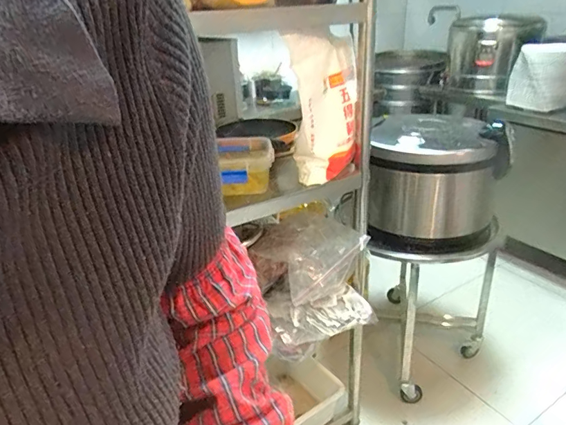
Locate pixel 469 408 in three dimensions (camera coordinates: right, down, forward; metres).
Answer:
(0.667, 0.699, 1.546)

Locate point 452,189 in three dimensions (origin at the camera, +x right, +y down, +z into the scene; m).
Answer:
(0.524, -0.072, 1.335)

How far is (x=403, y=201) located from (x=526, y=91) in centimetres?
120.4

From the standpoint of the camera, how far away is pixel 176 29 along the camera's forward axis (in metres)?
0.21

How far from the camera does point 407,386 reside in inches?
60.17

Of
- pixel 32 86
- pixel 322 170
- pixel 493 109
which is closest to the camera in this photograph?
pixel 32 86

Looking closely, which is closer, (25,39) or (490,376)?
(25,39)

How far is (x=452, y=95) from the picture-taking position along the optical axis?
2.63 metres

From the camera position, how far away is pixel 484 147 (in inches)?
50.74

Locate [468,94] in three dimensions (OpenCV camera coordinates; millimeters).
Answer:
(1078, -685, 2511)

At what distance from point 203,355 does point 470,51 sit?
266.8 centimetres

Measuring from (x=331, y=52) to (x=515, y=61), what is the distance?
160.3cm

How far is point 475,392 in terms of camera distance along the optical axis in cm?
159.2

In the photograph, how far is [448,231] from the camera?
137.6 cm

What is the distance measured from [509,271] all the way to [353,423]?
1377 mm

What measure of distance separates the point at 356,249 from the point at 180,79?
91.9 cm

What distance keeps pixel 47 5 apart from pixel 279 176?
3.186 feet

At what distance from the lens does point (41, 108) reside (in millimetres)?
151

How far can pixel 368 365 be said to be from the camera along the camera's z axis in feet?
5.65

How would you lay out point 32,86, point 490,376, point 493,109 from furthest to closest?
point 493,109, point 490,376, point 32,86

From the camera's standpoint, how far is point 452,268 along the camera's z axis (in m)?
2.10

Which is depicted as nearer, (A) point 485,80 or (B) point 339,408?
(B) point 339,408
